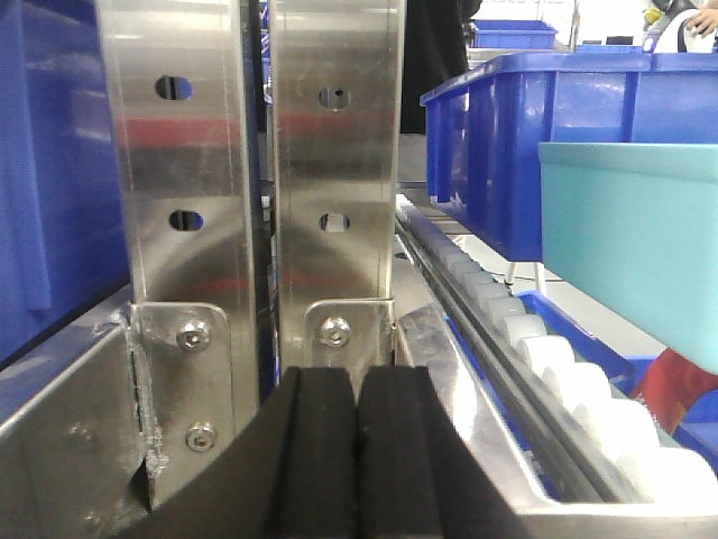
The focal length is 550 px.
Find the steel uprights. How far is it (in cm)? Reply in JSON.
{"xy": [338, 168], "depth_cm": 22.3}
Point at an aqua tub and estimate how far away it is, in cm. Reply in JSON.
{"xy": [628, 225], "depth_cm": 31.5}
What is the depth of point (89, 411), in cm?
21.7
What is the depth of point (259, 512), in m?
0.07
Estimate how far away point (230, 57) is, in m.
0.20
